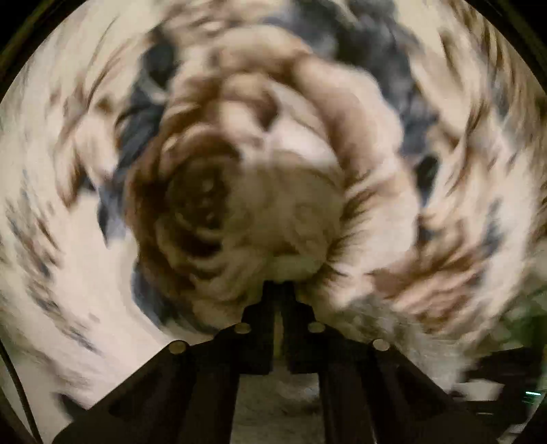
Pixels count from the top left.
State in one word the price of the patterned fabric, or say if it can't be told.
Unknown
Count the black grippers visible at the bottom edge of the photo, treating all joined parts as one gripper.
One gripper
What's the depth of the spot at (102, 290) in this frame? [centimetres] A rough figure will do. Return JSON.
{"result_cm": 13}
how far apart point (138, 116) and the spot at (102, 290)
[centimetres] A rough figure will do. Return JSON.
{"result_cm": 14}
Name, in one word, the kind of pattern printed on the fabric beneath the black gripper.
Floral
